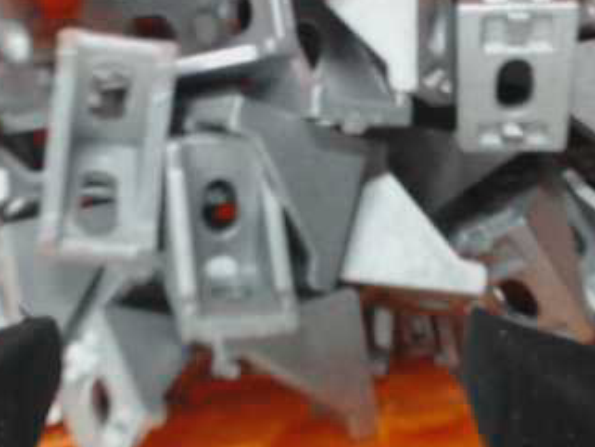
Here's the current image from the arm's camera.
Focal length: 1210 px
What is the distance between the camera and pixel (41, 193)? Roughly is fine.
approximately 214 millimeters
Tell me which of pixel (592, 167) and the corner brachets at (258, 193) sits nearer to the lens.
the corner brachets at (258, 193)
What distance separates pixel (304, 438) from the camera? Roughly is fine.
approximately 212 millimeters
